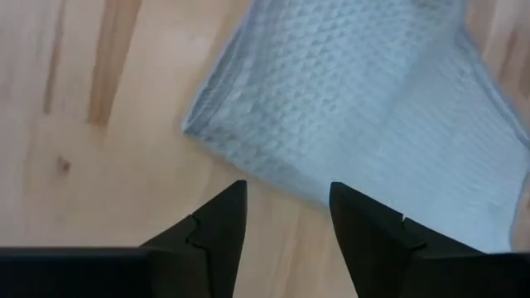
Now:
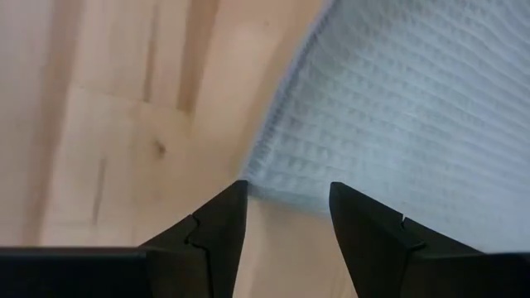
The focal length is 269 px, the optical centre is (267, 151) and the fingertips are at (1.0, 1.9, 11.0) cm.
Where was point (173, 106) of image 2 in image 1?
[81, 119]
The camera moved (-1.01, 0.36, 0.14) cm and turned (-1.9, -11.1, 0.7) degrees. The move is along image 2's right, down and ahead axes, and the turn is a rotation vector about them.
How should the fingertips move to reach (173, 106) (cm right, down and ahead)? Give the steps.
Same point in image 1: (81, 119)
Lens distortion: small
With the camera's turn undone = (81, 119) rotated by (1.9, 11.1, -0.7) degrees = (149, 115)
Shift in x = 149 - 173 = -24 px
Pixels from centre = 149 - 267 = -118 px
Depth = (focal length · move right - pixels from centre · move ahead) / shift = (269 · (-1.01) - (-118) · 0.14) / (-24) = (-271.69 - (-16.52)) / (-24) = -255.17 / (-24) = 10.6 cm
Right of the camera = (x - centre x) · depth / focal length = (173 - 267) · 10.6 / 269 = -3.7 cm
Down from the camera = (y - centre y) · depth / focal length = (106 - 151) · 10.6 / 269 = -1.8 cm
From the fingertips = (right, down, depth) - fingertips = (-3.7, -1.8, 10.6) - (1.0, 1.9, 11.0) = (-4.7, -3.7, -0.4) cm
Between the fingers? no
